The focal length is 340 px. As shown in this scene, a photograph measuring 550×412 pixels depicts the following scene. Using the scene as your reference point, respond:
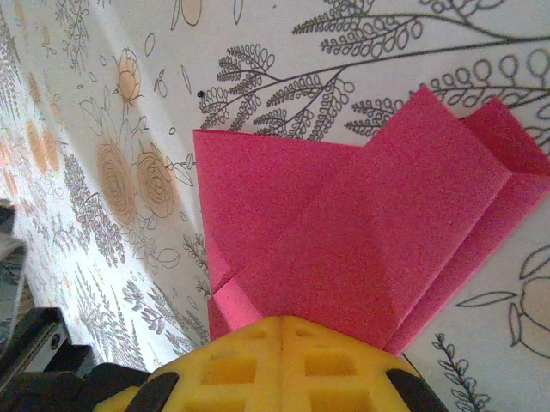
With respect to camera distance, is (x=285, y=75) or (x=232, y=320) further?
(x=232, y=320)

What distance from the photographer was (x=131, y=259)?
168 millimetres

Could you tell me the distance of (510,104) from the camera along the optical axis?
4.6cm

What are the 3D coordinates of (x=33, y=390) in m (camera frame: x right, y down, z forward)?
(-0.073, 0.055, 0.099)

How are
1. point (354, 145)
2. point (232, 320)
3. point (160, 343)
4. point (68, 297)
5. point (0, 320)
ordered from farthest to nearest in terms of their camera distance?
1. point (68, 297)
2. point (160, 343)
3. point (232, 320)
4. point (0, 320)
5. point (354, 145)

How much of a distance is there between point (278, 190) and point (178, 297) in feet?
0.279

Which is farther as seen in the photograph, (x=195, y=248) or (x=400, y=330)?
(x=195, y=248)

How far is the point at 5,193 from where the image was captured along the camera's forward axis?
0.453 m

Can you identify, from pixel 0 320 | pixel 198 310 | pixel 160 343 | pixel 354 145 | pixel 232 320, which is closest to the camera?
pixel 354 145

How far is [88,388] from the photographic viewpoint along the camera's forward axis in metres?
0.104

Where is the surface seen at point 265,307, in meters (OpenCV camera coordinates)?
(-0.003, 0.028, 0.094)

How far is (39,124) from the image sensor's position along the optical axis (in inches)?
8.93

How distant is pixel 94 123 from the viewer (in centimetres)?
15.6

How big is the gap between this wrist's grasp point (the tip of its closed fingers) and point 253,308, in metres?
0.011

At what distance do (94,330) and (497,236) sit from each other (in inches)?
12.38

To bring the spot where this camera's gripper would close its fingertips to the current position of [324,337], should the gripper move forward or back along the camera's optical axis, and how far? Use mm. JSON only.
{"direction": "back", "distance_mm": 18}

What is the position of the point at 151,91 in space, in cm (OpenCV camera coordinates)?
(-4.2, -3.8, 11.2)

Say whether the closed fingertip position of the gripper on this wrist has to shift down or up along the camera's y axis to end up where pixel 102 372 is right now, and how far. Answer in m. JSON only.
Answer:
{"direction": "down", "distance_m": 0.019}

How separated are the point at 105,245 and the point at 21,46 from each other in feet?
0.446

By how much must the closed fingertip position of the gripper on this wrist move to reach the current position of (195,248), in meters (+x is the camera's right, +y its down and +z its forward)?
(-0.030, -0.020, 0.025)

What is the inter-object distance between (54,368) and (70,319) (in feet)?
0.869

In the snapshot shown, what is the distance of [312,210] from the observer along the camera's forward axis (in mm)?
74

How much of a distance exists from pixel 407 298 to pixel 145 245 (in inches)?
4.80

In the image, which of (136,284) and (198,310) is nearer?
(198,310)

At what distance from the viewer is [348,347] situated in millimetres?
72

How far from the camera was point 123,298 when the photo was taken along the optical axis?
0.197m
